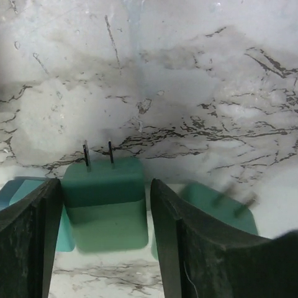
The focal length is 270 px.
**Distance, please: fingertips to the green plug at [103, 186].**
Roughly 0.013 m.

